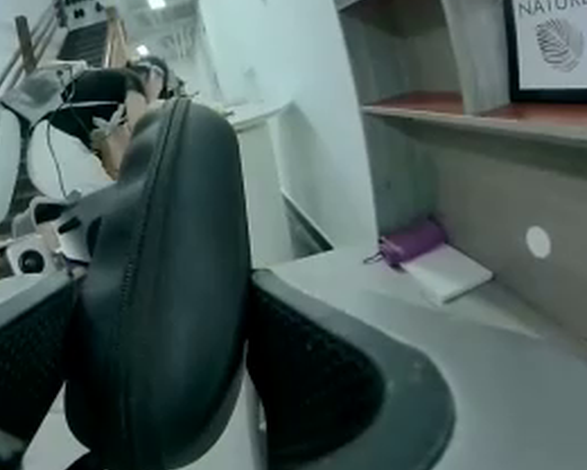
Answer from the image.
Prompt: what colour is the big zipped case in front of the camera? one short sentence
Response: The big zipped case is black.

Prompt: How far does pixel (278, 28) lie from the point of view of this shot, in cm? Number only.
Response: 140.3

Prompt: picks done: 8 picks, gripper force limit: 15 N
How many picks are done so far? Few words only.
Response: 8 picks done

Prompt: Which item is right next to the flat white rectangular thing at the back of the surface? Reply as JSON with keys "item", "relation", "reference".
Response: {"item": "pouch", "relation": "next to", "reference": "flat white rectangular thing"}

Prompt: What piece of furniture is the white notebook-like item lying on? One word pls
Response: Desk

